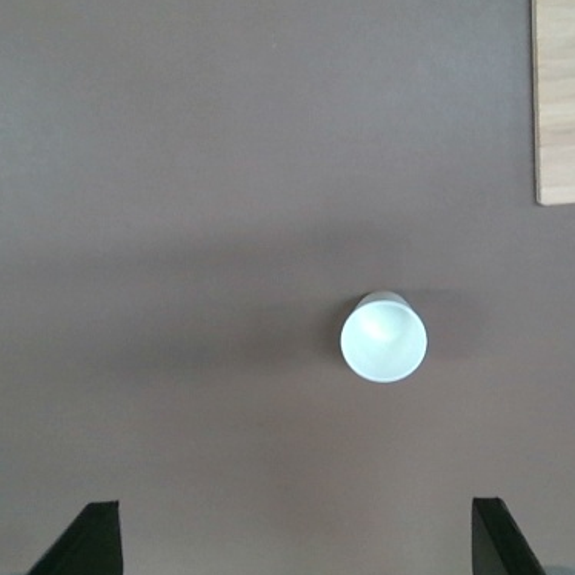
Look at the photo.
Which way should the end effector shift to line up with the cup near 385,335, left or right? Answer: right
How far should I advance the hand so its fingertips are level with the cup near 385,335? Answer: approx. 0.398 m
